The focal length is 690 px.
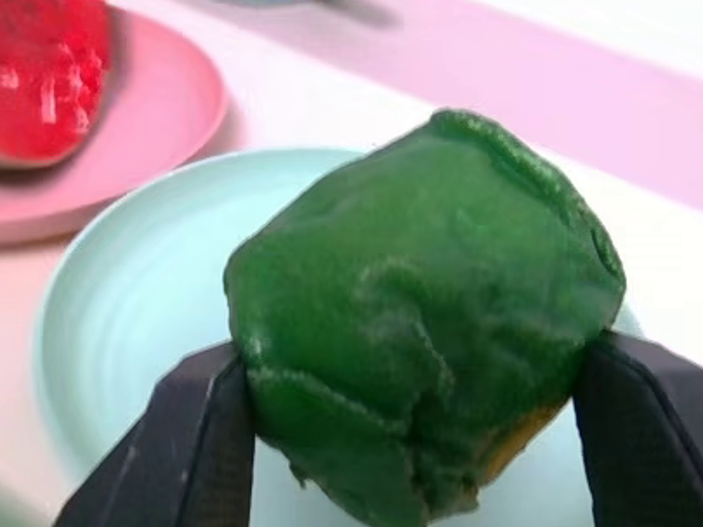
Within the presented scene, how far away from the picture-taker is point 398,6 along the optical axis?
527mm

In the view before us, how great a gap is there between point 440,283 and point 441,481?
0.03 m

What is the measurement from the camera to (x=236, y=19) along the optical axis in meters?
0.46

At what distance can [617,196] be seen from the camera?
0.36 m

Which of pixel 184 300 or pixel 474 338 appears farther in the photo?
pixel 184 300

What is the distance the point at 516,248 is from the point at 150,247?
0.19 metres

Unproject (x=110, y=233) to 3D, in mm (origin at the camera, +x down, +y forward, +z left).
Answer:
(-11, 242, 86)

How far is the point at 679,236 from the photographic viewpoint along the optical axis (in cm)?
34.3

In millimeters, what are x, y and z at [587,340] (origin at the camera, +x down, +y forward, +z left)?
(10, 90, -31)

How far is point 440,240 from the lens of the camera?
8.5 cm

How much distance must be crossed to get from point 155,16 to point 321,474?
0.42 meters

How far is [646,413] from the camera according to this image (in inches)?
2.91

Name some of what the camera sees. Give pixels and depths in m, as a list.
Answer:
- dark-green lumpy ball (422,311): 0.081 m

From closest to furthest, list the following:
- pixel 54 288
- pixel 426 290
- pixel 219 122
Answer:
pixel 426 290
pixel 54 288
pixel 219 122

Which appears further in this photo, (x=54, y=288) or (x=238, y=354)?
(x=54, y=288)

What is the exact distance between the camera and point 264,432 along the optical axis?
3.46 inches

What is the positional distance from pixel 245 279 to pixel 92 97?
26.6 cm

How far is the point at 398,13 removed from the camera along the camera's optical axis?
0.52m
